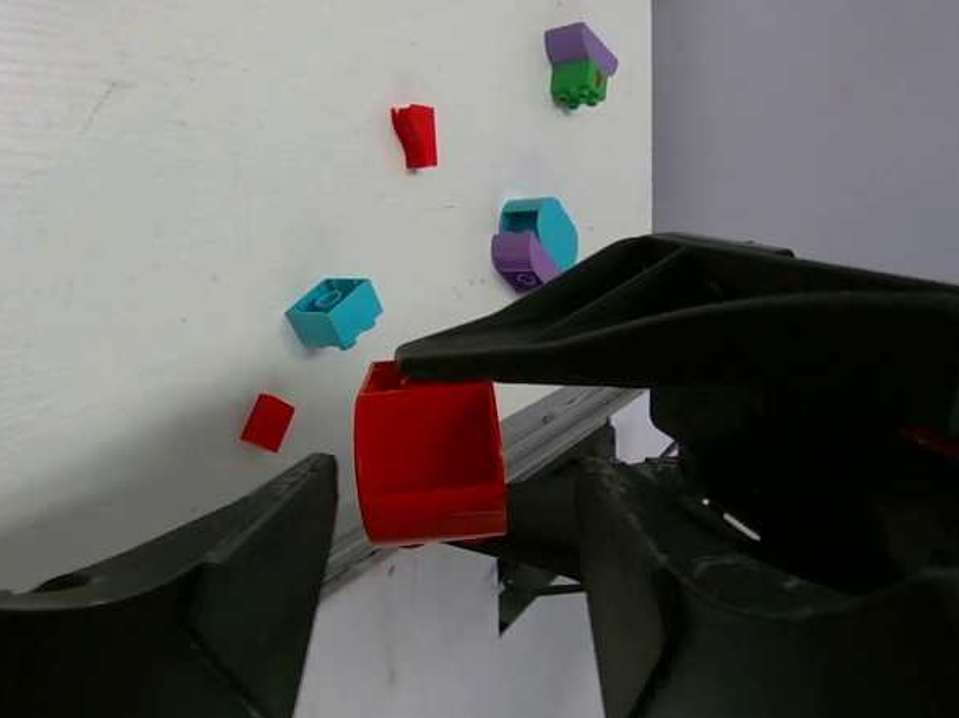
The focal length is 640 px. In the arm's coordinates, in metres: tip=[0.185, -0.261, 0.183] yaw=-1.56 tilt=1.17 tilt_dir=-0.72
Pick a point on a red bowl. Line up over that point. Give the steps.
Red bowl: pixel (429, 463)
Spot straight below the gripper: (454, 468)
Error right in the image ≈ -0.008 m
Error up in the image ≈ 0.003 m
Image right, in the arm's axes = (cos(yaw), sin(yaw)) = (cos(-1.56), sin(-1.56)) = (0.011, -1.000)
Image up, in the arm's axes = (-sin(yaw), cos(yaw)) = (1.000, 0.011)
Move = error right · image right + error up · image up = -0.008 · (0.011, -1.000) + 0.003 · (1.000, 0.011) = (0.003, 0.008) m
Goal = tip + move = (0.185, -0.261) + (0.003, 0.008) = (0.188, -0.253) m
Length of the move = √(0.003² + 0.008²) = 0.009 m
Lined up before the move (within 0.02 m)? 0.009 < 0.02, so yes
